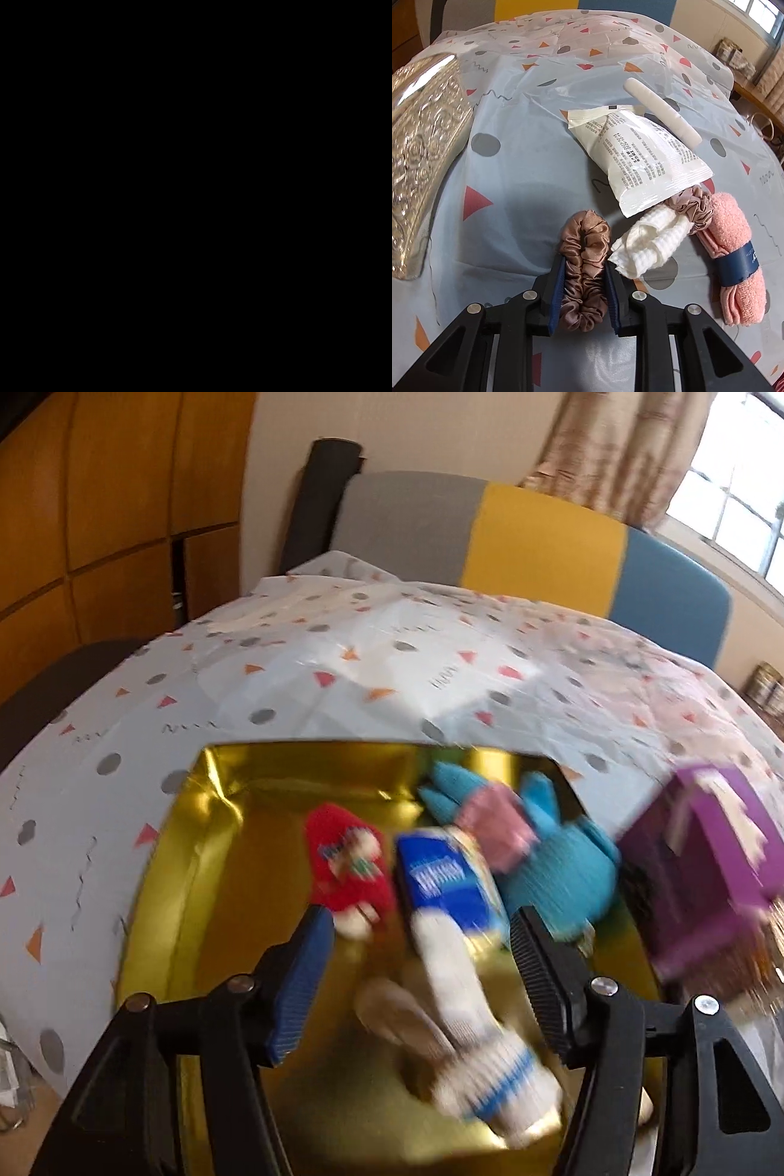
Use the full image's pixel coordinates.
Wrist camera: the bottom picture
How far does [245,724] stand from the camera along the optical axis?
36.4 cm

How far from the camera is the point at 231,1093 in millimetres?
41

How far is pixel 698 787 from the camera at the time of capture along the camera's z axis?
0.532ft

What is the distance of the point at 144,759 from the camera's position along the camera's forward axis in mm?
315

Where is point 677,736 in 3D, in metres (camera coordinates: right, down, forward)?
(0.474, -0.091, 0.484)

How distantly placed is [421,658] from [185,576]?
0.997 m

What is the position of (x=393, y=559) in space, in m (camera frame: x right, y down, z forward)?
(-0.005, -0.595, 0.851)

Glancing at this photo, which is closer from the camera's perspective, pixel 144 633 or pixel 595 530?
pixel 595 530

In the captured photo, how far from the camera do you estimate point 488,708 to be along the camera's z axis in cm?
42.8

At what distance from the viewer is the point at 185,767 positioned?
31.1cm

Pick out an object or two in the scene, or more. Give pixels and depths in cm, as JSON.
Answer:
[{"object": "gold box", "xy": [207, 826], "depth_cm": 26.0}, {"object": "blue knit glove", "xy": [563, 868], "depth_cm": 18.7}, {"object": "purple box", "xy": [719, 862], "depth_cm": 13.1}, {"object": "blue-and-white sock", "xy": [459, 936], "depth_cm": 18.0}]

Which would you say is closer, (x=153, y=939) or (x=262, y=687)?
(x=153, y=939)

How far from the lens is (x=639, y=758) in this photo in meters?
0.403

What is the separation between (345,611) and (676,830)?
1.777 feet

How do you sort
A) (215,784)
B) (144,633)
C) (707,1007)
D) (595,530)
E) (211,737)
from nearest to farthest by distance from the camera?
1. (707,1007)
2. (215,784)
3. (211,737)
4. (595,530)
5. (144,633)

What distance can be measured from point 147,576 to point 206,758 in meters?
0.988

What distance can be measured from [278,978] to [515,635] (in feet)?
2.294

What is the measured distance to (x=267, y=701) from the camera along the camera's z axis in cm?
39.1
